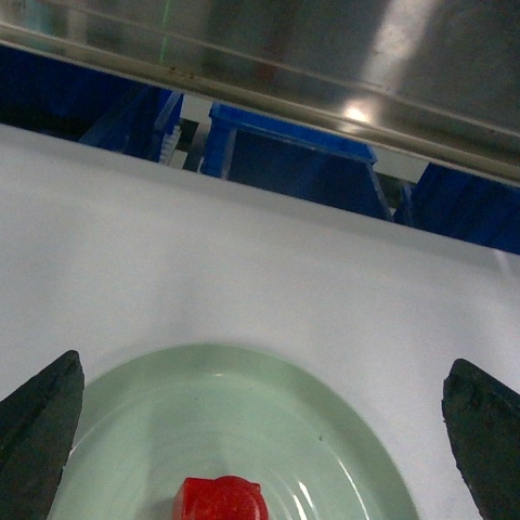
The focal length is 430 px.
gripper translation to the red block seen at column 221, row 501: left by 0.4 inches / down by 2.8 inches / forward by 0.4 inches
